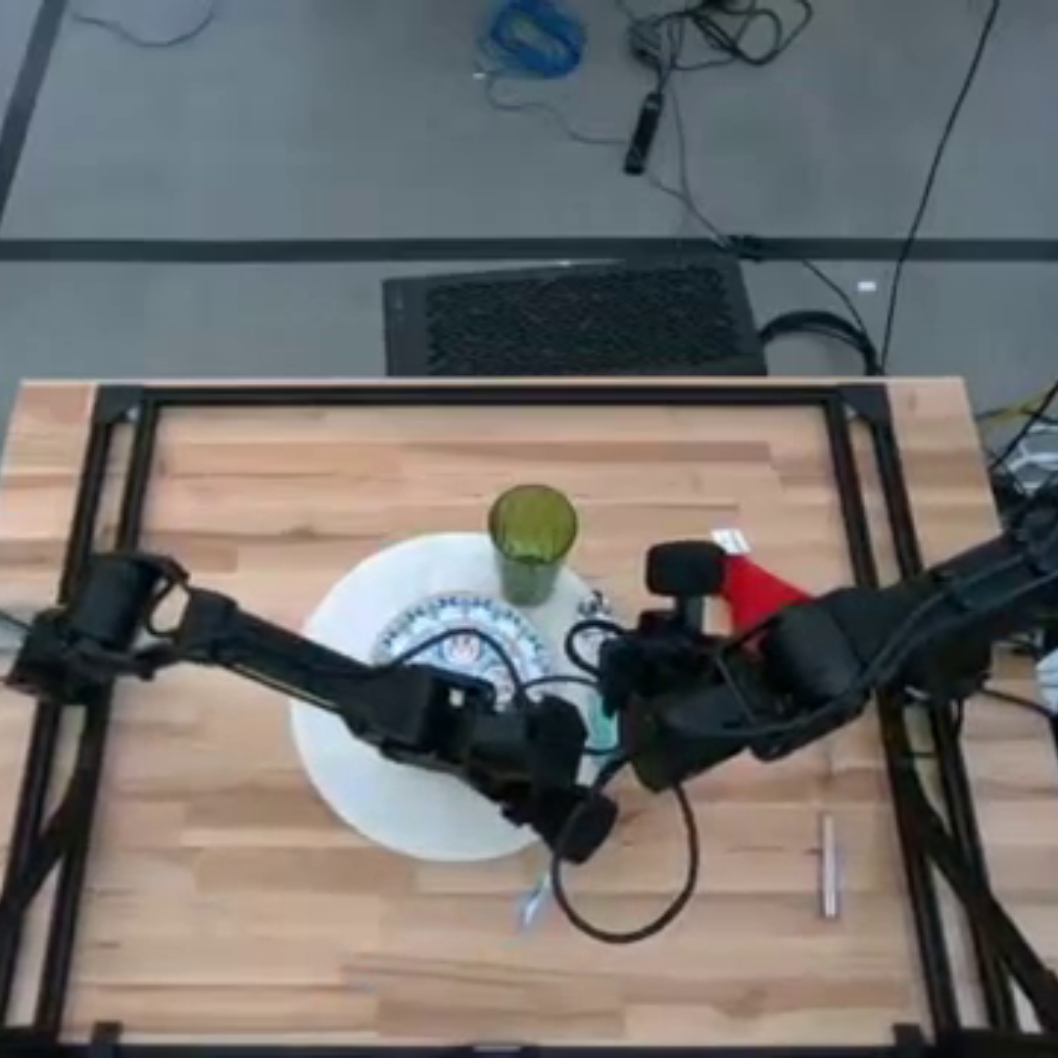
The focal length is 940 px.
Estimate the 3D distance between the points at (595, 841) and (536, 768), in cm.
11.6
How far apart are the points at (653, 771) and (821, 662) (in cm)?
13.1
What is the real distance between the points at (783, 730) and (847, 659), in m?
0.062
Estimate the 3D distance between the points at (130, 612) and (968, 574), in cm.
58.6
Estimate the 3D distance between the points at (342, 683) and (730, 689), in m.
0.295
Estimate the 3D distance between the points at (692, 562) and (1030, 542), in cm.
22.4
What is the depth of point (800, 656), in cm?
57.5
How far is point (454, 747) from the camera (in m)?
0.758
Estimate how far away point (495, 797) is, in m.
0.817
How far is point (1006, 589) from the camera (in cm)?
59.4
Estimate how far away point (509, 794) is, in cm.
82.4
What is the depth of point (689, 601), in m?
0.726
